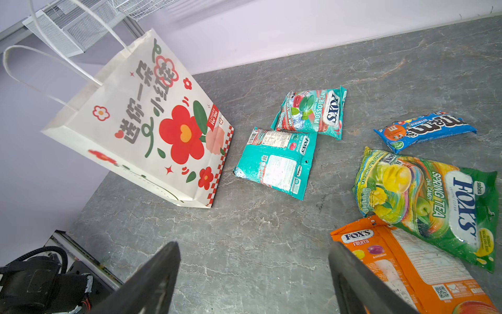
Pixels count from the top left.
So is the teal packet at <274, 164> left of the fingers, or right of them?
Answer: From what I can see, right.
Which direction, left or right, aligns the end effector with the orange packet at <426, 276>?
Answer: Hmm, right.
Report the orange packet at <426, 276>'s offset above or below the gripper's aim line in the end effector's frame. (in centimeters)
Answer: Go 12.0 centimeters down.
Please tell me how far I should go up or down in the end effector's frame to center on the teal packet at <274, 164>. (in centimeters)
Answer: You'd move 9.8 centimeters down.
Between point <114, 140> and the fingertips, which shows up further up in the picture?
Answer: In the picture, point <114, 140> appears further up.
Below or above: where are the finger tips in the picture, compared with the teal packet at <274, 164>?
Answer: In the picture, the finger tips are below the teal packet at <274, 164>.
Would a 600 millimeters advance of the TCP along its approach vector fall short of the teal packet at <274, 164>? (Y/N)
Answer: N
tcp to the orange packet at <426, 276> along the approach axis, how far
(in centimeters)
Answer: 5.3 centimeters or so.
